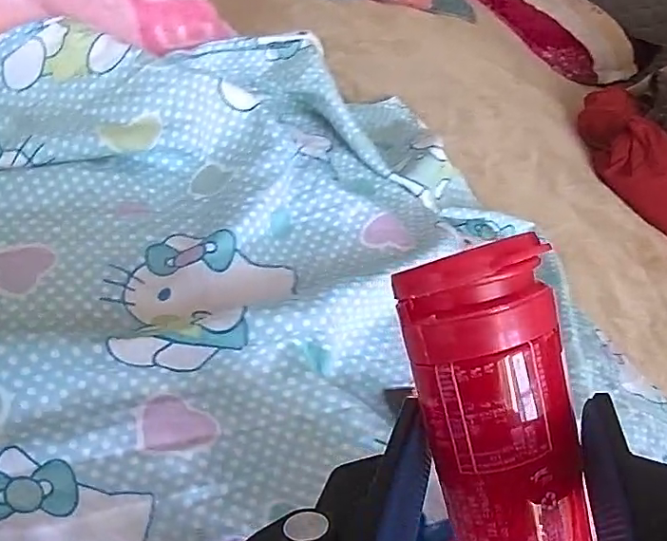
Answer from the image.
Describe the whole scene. A gripper with dark jaws holds a red cylindrical container with printed text on its side. Beneath it is a light blue polka-dot cloth with cartoon cats and hearts, spread over a tan surface. Some pink and red fabric items lie around the edges.
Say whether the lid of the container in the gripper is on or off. The lid is on the container.
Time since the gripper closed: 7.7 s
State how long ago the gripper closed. The gripper closed 7.7 seconds ago.
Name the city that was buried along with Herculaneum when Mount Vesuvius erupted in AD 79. The city of Pompeii was buried along with Herculaneum.
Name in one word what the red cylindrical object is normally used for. Storage
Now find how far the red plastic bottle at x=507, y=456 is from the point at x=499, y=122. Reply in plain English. Straight line: 0.641 metres.
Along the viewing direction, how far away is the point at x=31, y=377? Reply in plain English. It's roughly 0.214 metres from the lens.
